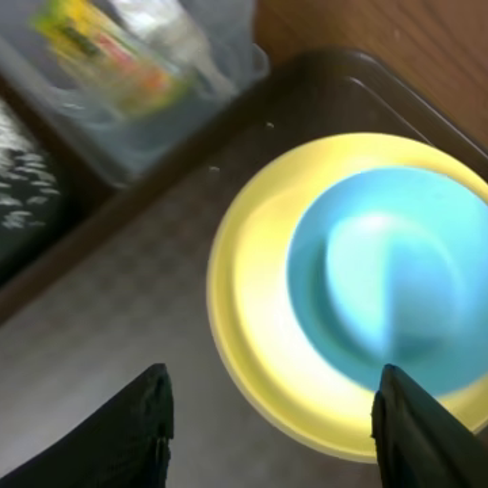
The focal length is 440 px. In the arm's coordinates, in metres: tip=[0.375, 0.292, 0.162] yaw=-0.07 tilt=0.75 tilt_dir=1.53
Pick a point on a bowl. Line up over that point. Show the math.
Bowl: at (404, 275)
Where the gripper would land: (278, 393)
Offset right in the image ≈ 0.073 m
Offset up in the image ≈ 0.065 m
Image right, in the arm's axes = (cos(yaw), sin(yaw)) = (cos(-0.07), sin(-0.07)) = (0.998, -0.070)
Image up, in the arm's axes = (-sin(yaw), cos(yaw)) = (0.070, 0.998)
Move = offset right × image right + offset up × image up = 0.073 × (0.998, -0.070) + 0.065 × (0.070, 0.998) = (0.077, 0.060) m
New position = tip + move = (0.375, 0.292) + (0.077, 0.060) = (0.452, 0.352) m
Length of the move = √(0.077² + 0.060²) = 0.098 m
Already lined up (within 0.02 m)? 0.098 ≥ 0.02, so no
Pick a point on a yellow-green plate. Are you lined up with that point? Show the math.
Yellow-green plate: at (305, 397)
Where the gripper would land: (278, 393)
Offset right in the image ≈ 0.015 m
Offset up in the image ≈ -0.002 m
Image right, in the arm's axes = (cos(yaw), sin(yaw)) = (cos(-0.07), sin(-0.07)) = (0.998, -0.070)
Image up, in the arm's axes = (-sin(yaw), cos(yaw)) = (0.070, 0.998)
Move = offset right × image right + offset up × image up = 0.015 × (0.998, -0.070) + (-0.002) × (0.070, 0.998) = (0.015, -0.003) m
New position = tip + move = (0.375, 0.292) + (0.015, -0.003) = (0.390, 0.289) m
Length of the move = √(0.015² + (-0.003)²) = 0.015 m
Lined up (within 0.02 m)? 0.015 < 0.02, so yes
